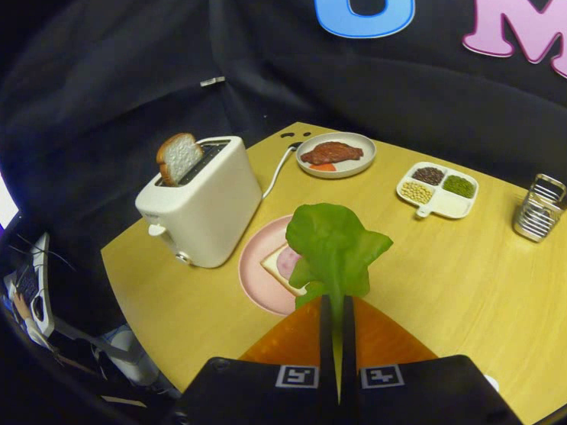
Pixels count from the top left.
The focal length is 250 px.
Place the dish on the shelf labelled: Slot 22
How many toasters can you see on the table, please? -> One toaster
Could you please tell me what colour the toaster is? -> The toaster is white.
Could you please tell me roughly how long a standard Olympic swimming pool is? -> 50 metres
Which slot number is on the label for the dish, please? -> Slot 22
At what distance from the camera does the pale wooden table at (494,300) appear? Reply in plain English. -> The depth of the pale wooden table at (494,300) is 244 millimeters.
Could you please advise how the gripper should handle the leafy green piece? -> Hold it with a light grip so the soft leaf isn't crushed or torn.
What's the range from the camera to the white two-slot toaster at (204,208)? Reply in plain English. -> The camera depth at the white two-slot toaster at (204,208) is 365 millimeters.
